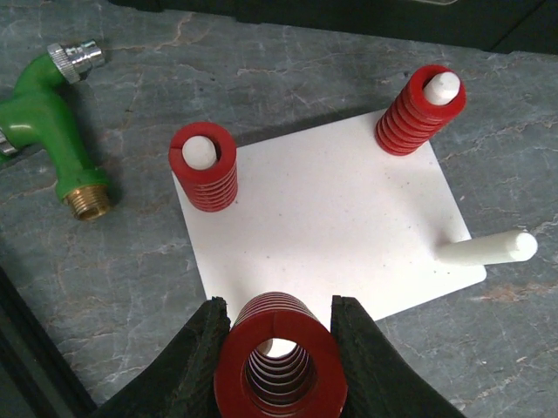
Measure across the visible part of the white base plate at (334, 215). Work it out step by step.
Actual span ≈ 15.9 cm
Opposite edges: (198, 264), (451, 194)
Span in pixels = √((451 - 198)² + (264 - 194)²) = 263 px
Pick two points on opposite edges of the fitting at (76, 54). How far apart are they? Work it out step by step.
Actual span ≈ 2.9 cm
Opposite edges: (57, 68), (95, 43)
Span in pixels = √((95 - 57)² + (68 - 43)²) = 45 px
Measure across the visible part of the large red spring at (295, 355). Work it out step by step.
Actual span ≈ 2.7 cm
Opposite edges: (220, 355), (339, 355)
Span in pixels = 339 - 220 = 119 px
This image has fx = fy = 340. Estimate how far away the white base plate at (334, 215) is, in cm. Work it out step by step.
Depth = focal length · actual span / span in pixels = 340 · 15.9 / 263 = 20.6 cm
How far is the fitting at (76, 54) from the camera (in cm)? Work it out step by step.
Depth = focal length · actual span / span in pixels = 340 · 2.9 / 45 = 21.9 cm
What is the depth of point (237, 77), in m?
0.234
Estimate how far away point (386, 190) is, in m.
0.208
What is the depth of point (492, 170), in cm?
23.4
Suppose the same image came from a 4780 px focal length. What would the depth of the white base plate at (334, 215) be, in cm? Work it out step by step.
Depth = focal length · actual span / span in pixels = 4780 · 15.9 / 263 = 289.0 cm
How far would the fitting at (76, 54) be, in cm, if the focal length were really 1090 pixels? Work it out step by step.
Depth = focal length · actual span / span in pixels = 1090 · 2.9 / 45 = 70.2 cm
